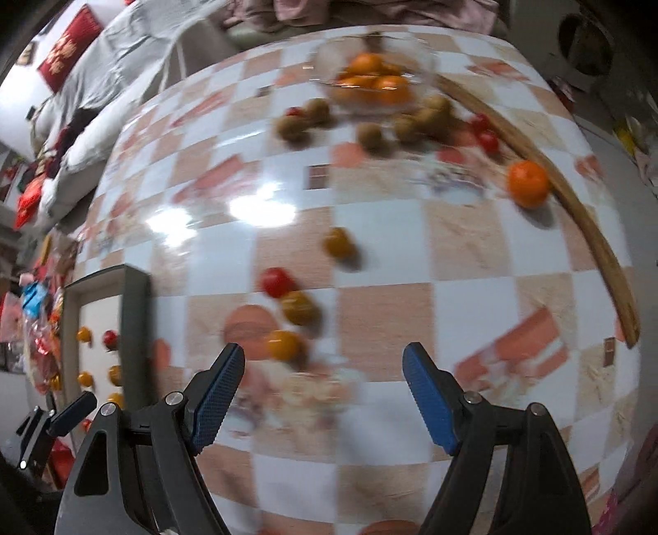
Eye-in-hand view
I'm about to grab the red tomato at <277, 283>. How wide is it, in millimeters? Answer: Somewhere near 21 mm.
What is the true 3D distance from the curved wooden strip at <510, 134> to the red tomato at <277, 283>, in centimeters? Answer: That's roughly 24.4 cm.
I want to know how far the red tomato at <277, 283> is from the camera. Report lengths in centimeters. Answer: Maybe 16.6 cm.
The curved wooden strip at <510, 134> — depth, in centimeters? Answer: Depth: 15.5 cm.
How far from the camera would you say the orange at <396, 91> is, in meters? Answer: 0.160 m or so.
